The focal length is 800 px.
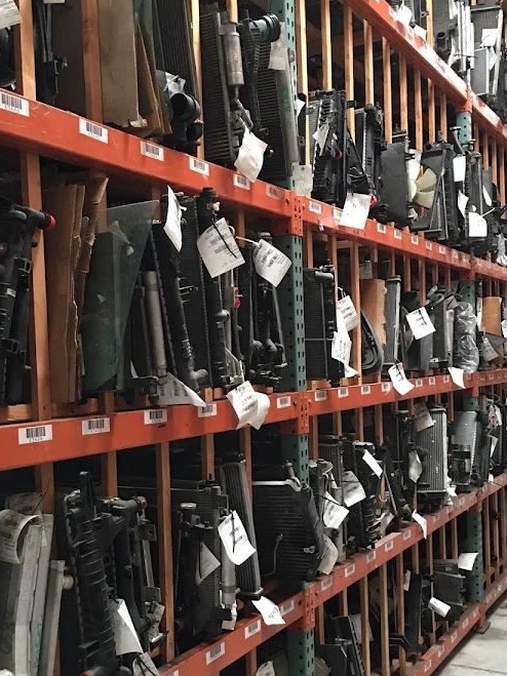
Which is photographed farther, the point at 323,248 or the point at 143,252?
the point at 323,248

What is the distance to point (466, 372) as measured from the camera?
4058 millimetres

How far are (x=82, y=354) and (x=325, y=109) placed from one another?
57.2 inches

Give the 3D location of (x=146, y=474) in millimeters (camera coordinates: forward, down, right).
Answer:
(2320, 402, -315)

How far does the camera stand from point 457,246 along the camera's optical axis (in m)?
4.08

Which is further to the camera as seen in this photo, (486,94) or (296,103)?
(486,94)

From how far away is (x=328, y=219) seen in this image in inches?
106

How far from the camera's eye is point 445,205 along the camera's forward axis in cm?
376

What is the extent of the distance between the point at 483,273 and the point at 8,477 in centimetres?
311

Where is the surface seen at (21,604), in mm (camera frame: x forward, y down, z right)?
(1475, 504, -439)

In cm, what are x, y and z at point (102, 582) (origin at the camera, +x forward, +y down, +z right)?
(158, 49, -31)

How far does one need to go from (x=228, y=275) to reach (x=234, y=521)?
0.64 meters

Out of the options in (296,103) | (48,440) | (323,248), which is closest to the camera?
(48,440)

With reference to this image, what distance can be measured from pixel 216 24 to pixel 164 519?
4.17 feet

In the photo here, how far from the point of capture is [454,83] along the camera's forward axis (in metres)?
4.01

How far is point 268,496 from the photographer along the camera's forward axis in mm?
2380

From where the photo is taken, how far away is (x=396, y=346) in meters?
3.26

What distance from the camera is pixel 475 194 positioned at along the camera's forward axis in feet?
13.5

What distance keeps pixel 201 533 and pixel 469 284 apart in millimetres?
2655

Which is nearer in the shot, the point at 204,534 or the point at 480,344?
the point at 204,534

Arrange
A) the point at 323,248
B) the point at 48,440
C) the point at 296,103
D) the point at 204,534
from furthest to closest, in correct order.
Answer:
the point at 323,248 → the point at 296,103 → the point at 204,534 → the point at 48,440

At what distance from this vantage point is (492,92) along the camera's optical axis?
14.7 feet

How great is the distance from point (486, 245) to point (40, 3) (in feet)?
10.2
